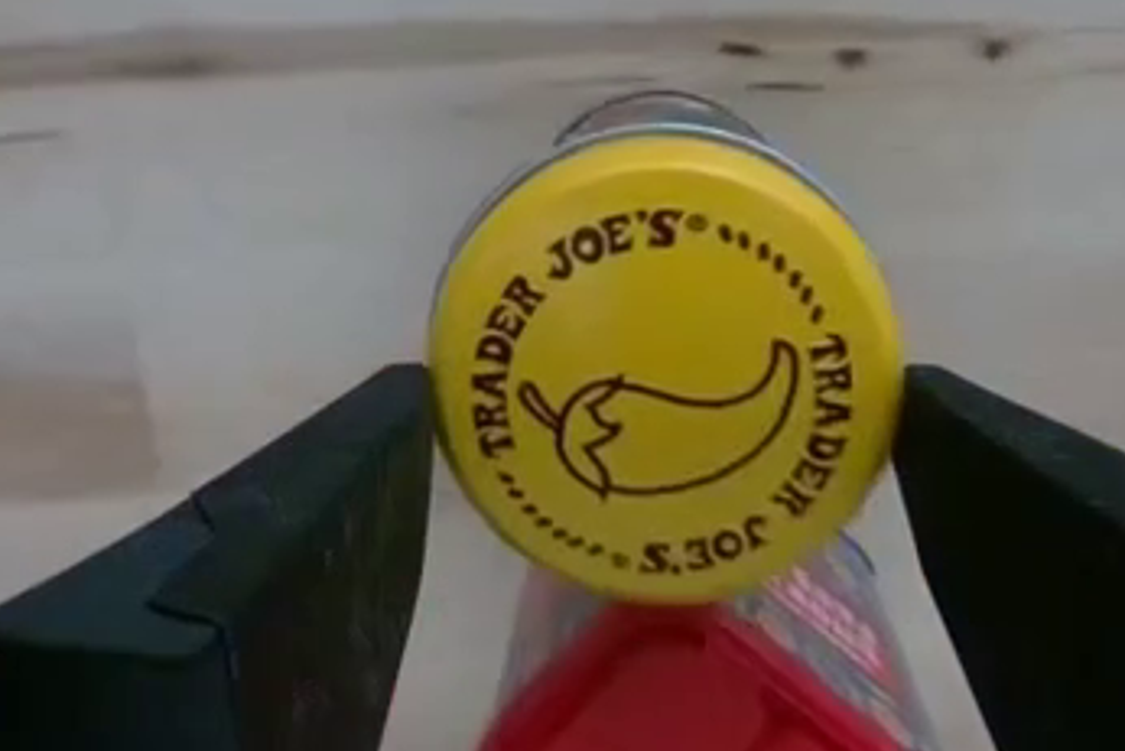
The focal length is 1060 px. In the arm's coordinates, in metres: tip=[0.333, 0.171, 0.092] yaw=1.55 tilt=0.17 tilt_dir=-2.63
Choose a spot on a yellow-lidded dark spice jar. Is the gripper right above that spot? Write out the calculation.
Yellow-lidded dark spice jar: at (664, 398)
Spot straight below the gripper: (676, 409)
Offset right in the picture ≈ -0.001 m
Offset up in the picture ≈ 0.003 m
Picture right, in the arm's axes = (cos(yaw), sin(yaw)) = (cos(1.55), sin(1.55)) = (0.021, 1.000)
Picture up, in the arm's axes = (-sin(yaw), cos(yaw)) = (-1.000, 0.021)
Move = offset right × picture right + offset up × picture up = -0.001 × (0.021, 1.000) + 0.003 × (-1.000, 0.021) = (-0.003, -0.001) m
Goal = tip + move = (0.333, 0.171) + (-0.003, -0.001) = (0.330, 0.170) m
Distance to move = √((-0.003)² + (-0.001)²) = 0.003 m
Lined up (within 0.02 m)? 0.003 < 0.02, so yes
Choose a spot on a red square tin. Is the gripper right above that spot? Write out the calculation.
Red square tin: at (713, 729)
Spot straight below the gripper: (676, 409)
Offset right in the picture ≈ 0.006 m
Offset up in the picture ≈ -0.055 m
Picture right, in the arm's axes = (cos(yaw), sin(yaw)) = (cos(1.55), sin(1.55)) = (0.021, 1.000)
Picture up, in the arm's axes = (-sin(yaw), cos(yaw)) = (-1.000, 0.021)
Move = offset right × picture right + offset up × picture up = 0.006 × (0.021, 1.000) + (-0.055) × (-1.000, 0.021) = (0.055, 0.005) m
Goal = tip + move = (0.333, 0.171) + (0.055, 0.005) = (0.388, 0.176) m
Distance to move = √(0.055² + 0.005²) = 0.055 m
Lined up (within 0.02 m)? 0.055 ≥ 0.02, so no
